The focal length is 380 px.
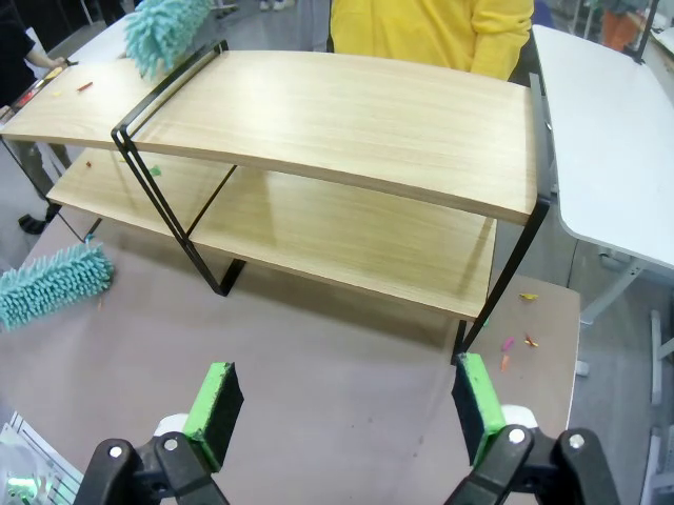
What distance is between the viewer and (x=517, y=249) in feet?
0.986

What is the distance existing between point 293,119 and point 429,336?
390 millimetres

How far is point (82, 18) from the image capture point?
3.277 meters

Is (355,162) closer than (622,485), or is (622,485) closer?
(355,162)

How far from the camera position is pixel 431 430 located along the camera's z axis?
1.630 ft

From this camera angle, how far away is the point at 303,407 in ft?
1.735

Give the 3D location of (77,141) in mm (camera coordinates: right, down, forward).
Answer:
(-328, -149, 386)

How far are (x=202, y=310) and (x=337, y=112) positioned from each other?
0.431 m

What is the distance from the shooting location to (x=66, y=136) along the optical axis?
39.1cm

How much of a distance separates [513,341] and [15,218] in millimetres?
2623

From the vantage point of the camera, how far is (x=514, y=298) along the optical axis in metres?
0.603

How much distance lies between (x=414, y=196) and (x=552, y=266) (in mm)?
1325

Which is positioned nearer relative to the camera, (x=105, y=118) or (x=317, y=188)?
(x=105, y=118)

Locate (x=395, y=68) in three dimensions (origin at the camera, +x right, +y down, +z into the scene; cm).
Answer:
(6.5, -21.6, 39.1)

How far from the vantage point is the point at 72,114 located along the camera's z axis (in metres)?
0.423

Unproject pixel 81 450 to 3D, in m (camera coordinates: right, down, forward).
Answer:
(-0.437, 0.326, 0.488)

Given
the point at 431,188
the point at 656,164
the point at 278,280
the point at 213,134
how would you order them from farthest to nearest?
the point at 656,164 → the point at 278,280 → the point at 213,134 → the point at 431,188

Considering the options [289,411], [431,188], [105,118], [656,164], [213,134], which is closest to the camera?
[431,188]

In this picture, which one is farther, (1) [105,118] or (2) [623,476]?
(2) [623,476]

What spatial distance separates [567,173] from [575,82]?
468 mm

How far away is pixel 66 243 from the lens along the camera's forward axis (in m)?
0.749

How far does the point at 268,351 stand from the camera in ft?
1.907

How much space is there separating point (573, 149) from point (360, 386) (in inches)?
27.58
